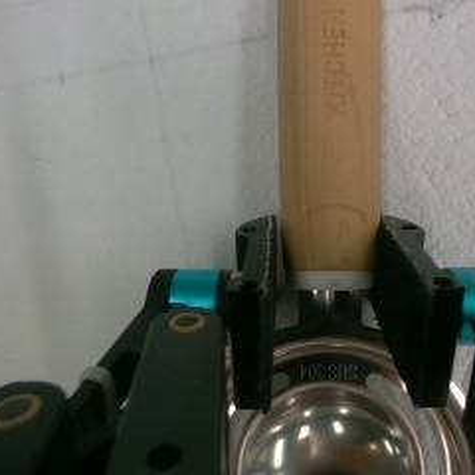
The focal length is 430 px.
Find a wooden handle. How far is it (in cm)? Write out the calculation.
Location: (329, 28)
Endpoints: (280, 144), (379, 144)
Span in the image = 379 - 280 = 99 px
Physical span: about 2.0 cm
Depth = focal length * physical span / span in the image = 430 * 2.0 / 99 = 8.7 cm
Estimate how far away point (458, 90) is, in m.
0.106
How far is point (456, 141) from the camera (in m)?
0.106
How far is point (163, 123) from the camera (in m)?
0.109
